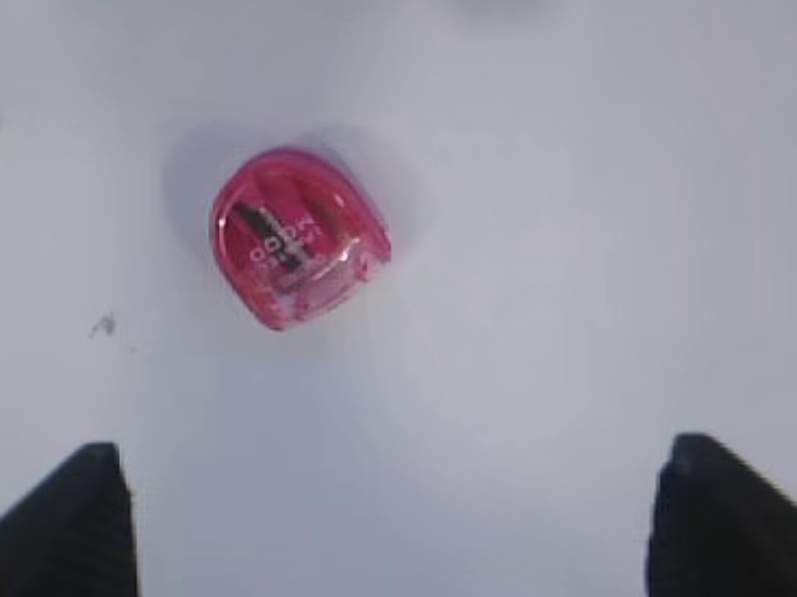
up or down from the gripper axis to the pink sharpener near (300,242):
down
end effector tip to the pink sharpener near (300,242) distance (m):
0.134
